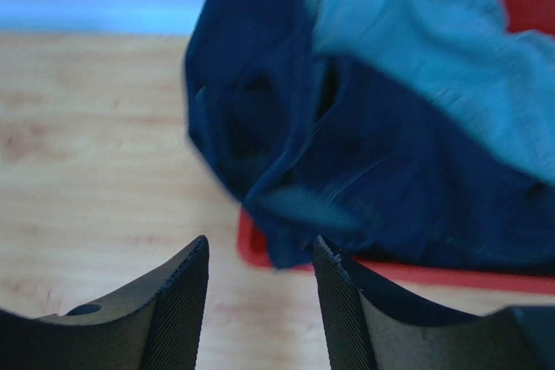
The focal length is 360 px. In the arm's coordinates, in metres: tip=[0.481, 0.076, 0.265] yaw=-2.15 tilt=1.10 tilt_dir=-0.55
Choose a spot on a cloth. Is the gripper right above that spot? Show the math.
Cloth: pixel (346, 163)
Spot straight below the gripper: (278, 256)
Error right in the picture ≈ 0.057 m
Error up in the picture ≈ 0.073 m
Picture right, in the arm's axes = (cos(yaw), sin(yaw)) = (cos(-2.15), sin(-2.15)) = (-0.547, -0.837)
Picture up, in the arm's axes = (-sin(yaw), cos(yaw)) = (0.837, -0.547)
Move = error right · picture right + error up · picture up = 0.057 · (-0.547, -0.837) + 0.073 · (0.837, -0.547) = (0.030, -0.088) m
Goal = tip + move = (0.481, 0.076) + (0.030, -0.088) = (0.511, -0.012) m
Length of the move = √(0.030² + (-0.088)²) = 0.093 m
Lined up (within 0.02 m)? 0.093 ≥ 0.02, so no
